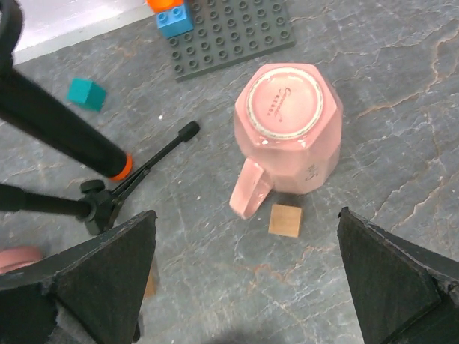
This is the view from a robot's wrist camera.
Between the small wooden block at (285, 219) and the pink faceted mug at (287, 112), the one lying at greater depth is the small wooden block.
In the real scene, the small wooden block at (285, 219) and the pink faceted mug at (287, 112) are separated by 0.11 metres, point to point.
